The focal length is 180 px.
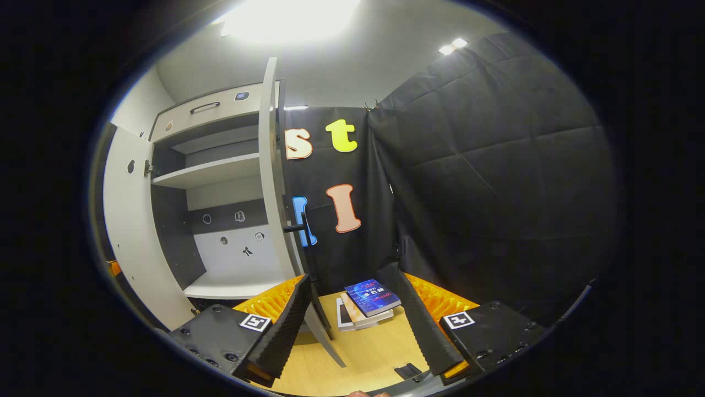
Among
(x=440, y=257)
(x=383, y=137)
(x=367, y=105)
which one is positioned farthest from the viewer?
(x=367, y=105)

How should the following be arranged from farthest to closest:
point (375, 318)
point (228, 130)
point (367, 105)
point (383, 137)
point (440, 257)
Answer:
point (367, 105), point (383, 137), point (440, 257), point (375, 318), point (228, 130)

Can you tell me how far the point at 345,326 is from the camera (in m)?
0.545

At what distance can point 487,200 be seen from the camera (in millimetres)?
493

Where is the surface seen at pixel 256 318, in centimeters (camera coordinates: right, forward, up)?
(-5.0, 6.3, -6.8)

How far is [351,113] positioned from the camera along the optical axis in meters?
1.135

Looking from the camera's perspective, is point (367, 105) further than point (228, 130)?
Yes

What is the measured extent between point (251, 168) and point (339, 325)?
0.729 meters

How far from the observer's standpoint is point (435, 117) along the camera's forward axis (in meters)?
0.630

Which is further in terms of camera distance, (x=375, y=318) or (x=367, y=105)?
(x=367, y=105)

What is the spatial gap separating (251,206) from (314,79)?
1.213 m

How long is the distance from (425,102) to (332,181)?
0.707 metres

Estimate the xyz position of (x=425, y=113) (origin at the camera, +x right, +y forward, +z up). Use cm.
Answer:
(33.4, 68.3, 46.9)

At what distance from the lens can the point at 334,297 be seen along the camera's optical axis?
2.666 feet

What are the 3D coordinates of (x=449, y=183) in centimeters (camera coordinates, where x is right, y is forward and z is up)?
(38.9, 64.6, 8.7)

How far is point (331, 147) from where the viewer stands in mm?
1044

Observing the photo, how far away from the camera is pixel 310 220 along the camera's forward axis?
37.18 inches

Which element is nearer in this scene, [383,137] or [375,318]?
[375,318]

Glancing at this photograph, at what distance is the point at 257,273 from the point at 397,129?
3.476 feet

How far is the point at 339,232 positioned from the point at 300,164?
0.495m

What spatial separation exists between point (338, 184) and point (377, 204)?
10.65 inches

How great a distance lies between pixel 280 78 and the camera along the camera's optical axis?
0.401 metres
